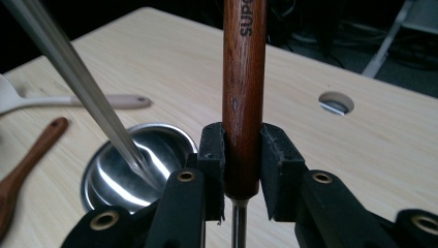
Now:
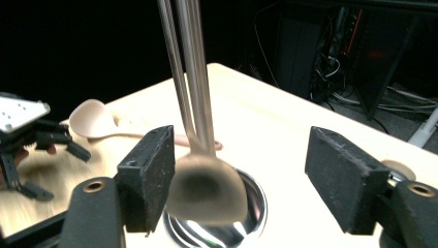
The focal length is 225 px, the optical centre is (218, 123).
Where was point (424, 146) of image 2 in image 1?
[375, 76]
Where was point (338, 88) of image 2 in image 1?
[296, 27]
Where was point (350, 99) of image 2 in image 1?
[308, 38]
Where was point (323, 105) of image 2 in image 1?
[282, 48]
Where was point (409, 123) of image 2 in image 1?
[363, 56]
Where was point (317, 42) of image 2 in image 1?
out of view
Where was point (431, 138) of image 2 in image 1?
[382, 68]
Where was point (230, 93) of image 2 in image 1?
[163, 40]
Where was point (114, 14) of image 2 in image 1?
out of view
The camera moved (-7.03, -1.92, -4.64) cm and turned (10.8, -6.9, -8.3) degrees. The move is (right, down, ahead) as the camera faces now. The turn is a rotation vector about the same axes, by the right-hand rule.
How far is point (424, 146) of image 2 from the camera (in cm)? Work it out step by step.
Match in image 1: (375, 76)
Lens distortion: small
With the camera's turn undone = (375, 76) rotated by (-10.8, 6.9, 8.3) degrees = (419, 144)
Parallax in x = 419 − 424 = -5 px, too small to triangulate
Depth by eye ≈ 133.3 cm
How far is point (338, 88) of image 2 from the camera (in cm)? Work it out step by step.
Match in image 1: (296, 27)
Lens distortion: small
With the camera's turn undone = (296, 27) rotated by (-10.8, 6.9, 8.3) degrees = (333, 84)
Parallax in x = 333 − 338 = -5 px, too small to triangulate
Depth by eye ≈ 171.7 cm
